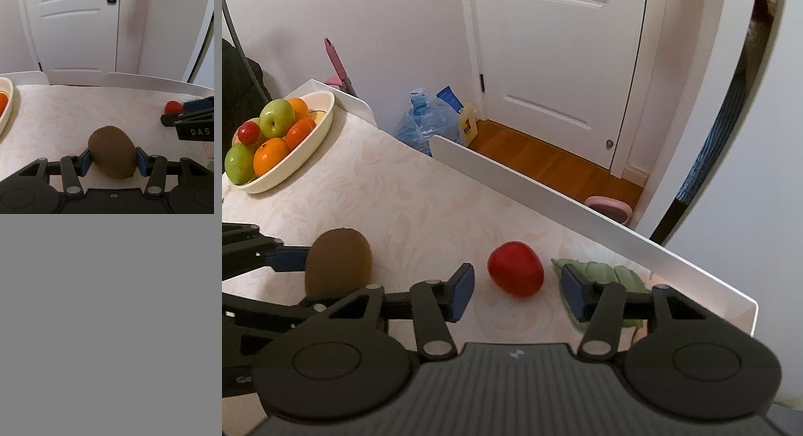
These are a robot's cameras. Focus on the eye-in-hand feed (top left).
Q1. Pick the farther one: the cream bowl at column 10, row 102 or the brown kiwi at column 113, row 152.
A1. The cream bowl.

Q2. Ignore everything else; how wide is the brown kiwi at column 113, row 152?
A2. About 4.5 centimeters.

